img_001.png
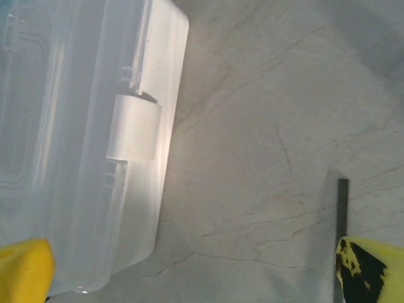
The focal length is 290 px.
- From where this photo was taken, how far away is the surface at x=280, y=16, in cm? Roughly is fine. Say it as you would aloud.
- twenty-four centimetres
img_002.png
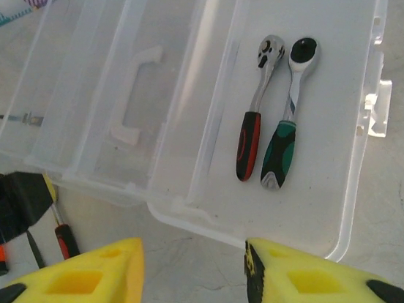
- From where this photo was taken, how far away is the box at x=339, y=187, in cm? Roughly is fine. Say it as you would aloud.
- twenty-five centimetres
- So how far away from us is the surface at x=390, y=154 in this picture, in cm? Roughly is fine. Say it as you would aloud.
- twenty-four centimetres
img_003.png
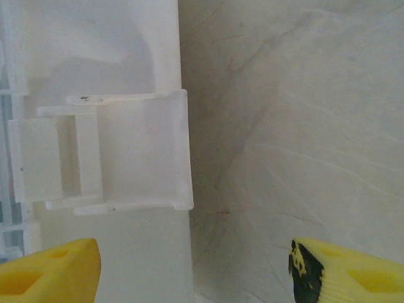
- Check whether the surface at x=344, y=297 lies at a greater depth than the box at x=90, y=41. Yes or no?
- no
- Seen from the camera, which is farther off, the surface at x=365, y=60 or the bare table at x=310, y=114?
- the bare table at x=310, y=114
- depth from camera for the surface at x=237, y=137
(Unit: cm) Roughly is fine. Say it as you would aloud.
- sixteen centimetres
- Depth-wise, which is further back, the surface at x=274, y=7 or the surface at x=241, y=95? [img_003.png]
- the surface at x=241, y=95
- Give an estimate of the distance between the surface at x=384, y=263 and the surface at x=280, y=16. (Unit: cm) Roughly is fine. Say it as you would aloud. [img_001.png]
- twenty-two centimetres
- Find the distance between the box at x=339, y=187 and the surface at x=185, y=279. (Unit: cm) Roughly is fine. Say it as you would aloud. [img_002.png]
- seventeen centimetres
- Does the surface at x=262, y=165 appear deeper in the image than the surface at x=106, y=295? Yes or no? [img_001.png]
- no
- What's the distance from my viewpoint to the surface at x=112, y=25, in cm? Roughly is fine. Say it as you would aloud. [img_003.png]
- twelve centimetres
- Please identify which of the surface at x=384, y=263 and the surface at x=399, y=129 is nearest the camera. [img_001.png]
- the surface at x=384, y=263
